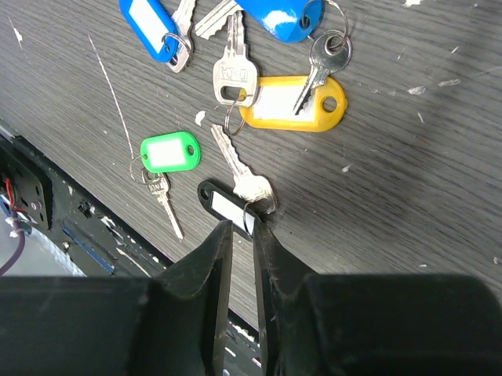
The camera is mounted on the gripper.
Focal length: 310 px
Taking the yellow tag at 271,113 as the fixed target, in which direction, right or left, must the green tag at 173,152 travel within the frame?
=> right
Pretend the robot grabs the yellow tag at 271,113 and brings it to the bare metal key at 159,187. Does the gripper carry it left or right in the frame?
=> left
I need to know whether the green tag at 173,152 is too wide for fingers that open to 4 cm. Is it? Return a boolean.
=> false
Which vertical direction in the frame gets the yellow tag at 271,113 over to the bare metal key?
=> down
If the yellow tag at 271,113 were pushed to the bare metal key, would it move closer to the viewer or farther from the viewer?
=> farther
